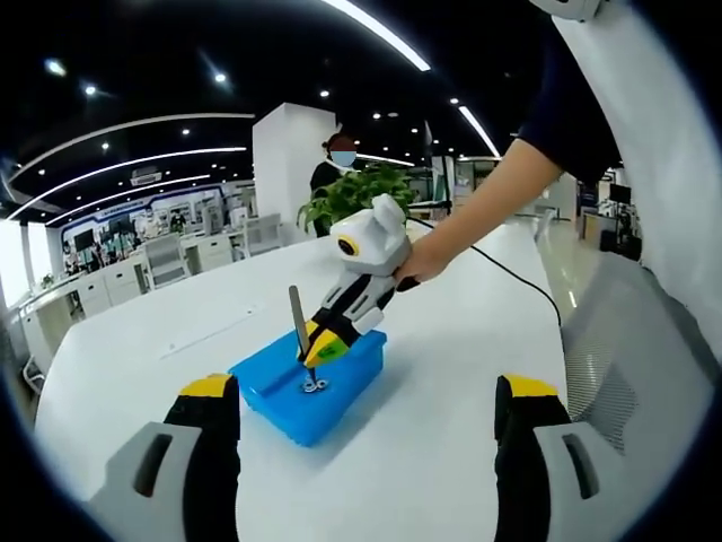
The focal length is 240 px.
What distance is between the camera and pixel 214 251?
7.386 feet

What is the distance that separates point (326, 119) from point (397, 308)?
3.930m

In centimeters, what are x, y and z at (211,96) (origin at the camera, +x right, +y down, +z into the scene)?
(-219.0, -248.0, 213.8)

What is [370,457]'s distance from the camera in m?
0.170

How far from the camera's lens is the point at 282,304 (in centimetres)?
52.3

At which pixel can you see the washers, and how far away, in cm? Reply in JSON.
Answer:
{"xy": [315, 385], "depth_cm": 26.3}

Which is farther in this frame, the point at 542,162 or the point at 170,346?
the point at 170,346

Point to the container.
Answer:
(283, 414)

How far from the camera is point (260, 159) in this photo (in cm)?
329.7

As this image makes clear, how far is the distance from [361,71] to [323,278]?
3277 millimetres

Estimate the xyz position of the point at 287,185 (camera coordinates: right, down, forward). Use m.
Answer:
(-1.096, -1.192, 3.038)

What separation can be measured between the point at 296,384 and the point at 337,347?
9.9 cm

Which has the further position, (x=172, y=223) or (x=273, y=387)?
(x=172, y=223)

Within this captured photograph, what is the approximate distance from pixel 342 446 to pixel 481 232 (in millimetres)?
287

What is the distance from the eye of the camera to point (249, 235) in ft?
8.013

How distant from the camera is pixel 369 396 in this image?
9.89 inches

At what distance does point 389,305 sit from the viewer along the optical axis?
482 mm

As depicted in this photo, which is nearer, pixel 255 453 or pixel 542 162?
pixel 255 453

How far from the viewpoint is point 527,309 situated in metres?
0.390
